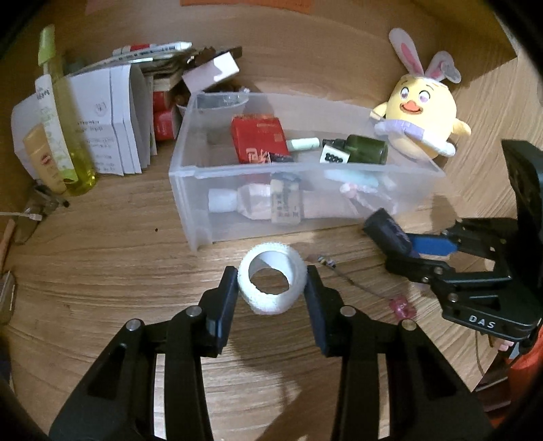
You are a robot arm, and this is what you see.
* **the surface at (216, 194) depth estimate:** 12.2 cm
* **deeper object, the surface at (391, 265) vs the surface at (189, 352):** the surface at (391, 265)
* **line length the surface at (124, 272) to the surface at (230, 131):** 20.6 cm
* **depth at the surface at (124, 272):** 13.4 cm
